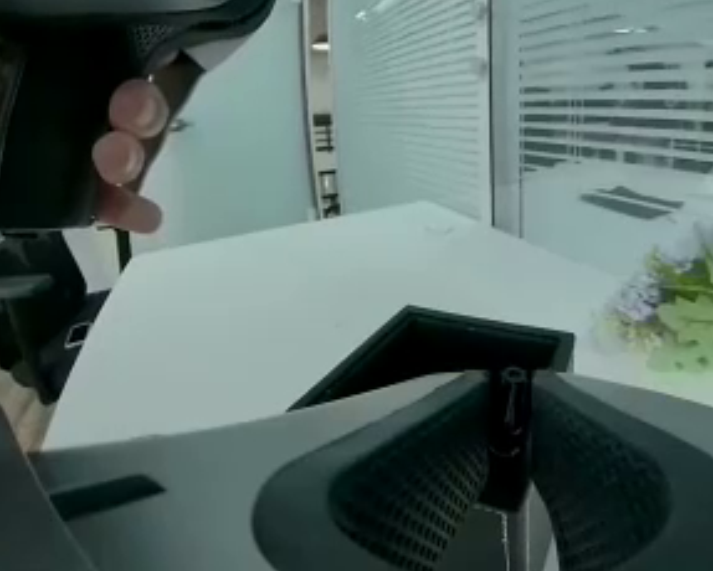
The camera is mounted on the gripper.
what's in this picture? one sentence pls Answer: A wrist or gripper camera view of a white table with a black open tray or box on it, a hand at the upper left, flowers at the right and glass panels with blinds behind.
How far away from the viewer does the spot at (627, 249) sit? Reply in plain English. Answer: It's about 37.9 cm away.
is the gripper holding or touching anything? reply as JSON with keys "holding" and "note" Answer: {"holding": null, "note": "no clearly held object visible; a black open tray or box is just beyond the gripper, contact unclear"}
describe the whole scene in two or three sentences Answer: A white table fills the middle of the view, with a dark angular tray or box on it and a bunch of green and pale purple flowers at the right edge. Fingers wrapped around a dark device show at the upper left, and grey and black gripper parts cover the bottom. Behind the table are frosted glass panels and a window with white horizontal blinds.
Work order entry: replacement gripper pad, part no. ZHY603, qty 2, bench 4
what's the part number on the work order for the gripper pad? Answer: The part number is ZHY603.
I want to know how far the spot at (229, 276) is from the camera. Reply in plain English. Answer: Depth: 58.2 cm.
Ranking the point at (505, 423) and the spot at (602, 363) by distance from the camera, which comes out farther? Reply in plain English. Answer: The spot at (602, 363) is deeper.
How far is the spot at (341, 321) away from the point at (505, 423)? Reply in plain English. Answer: It comes to 34.7 cm.
